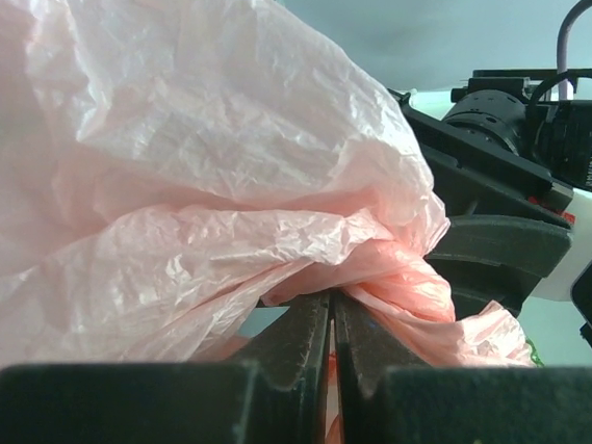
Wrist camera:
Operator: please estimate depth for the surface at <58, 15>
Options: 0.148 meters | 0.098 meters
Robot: 0.098 meters
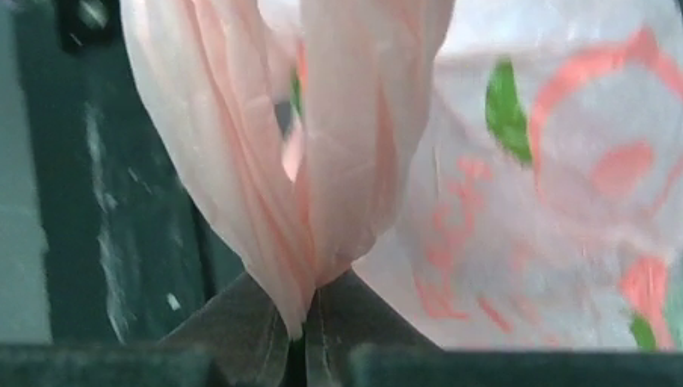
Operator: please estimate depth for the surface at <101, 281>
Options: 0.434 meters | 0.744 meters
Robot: 0.434 meters
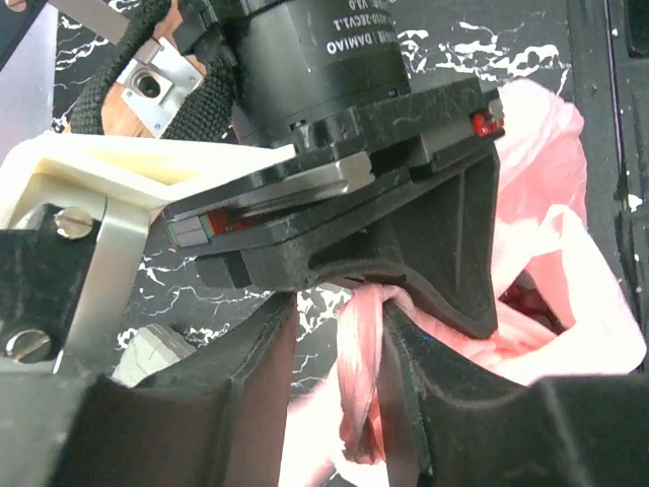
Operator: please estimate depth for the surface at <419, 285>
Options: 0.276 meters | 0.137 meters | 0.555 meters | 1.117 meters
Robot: 0.137 meters
